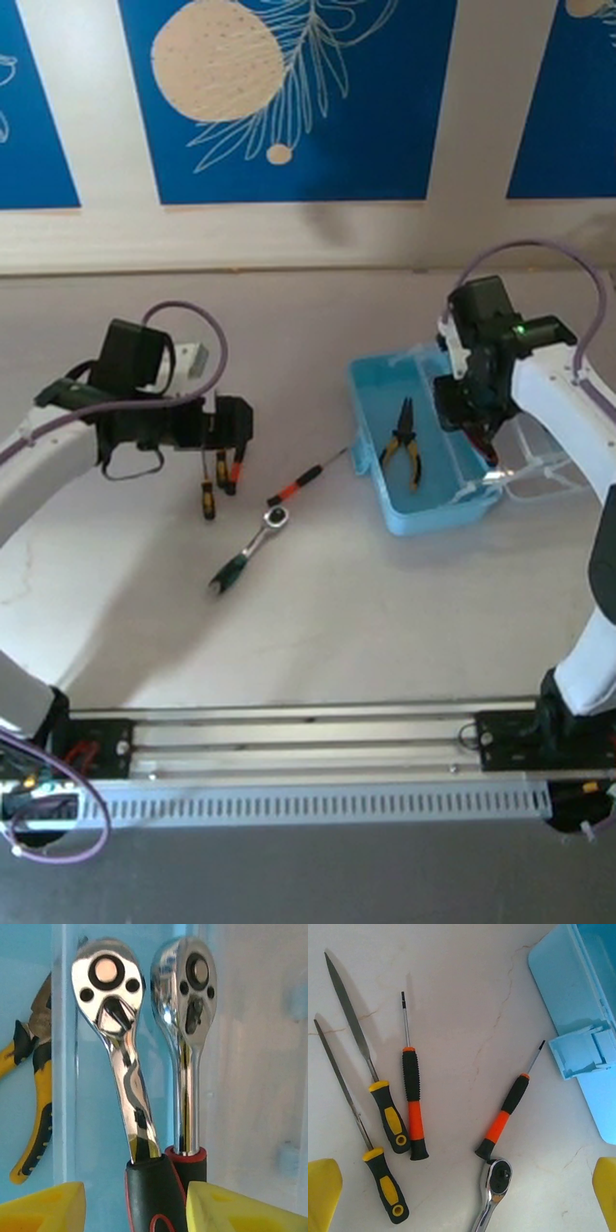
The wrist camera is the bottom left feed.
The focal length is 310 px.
Operator: What is the projected distance from the fingertips to the pliers near (41,1096) along the approach direction (millimeters)? Reply in plain English.
Robot: Around 101 millimetres forward.
Operator: Work out how far left or right the pliers near (41,1096) is from the claw. Answer in millimeters. Reply in plain English.
Robot: That's 60 millimetres left.
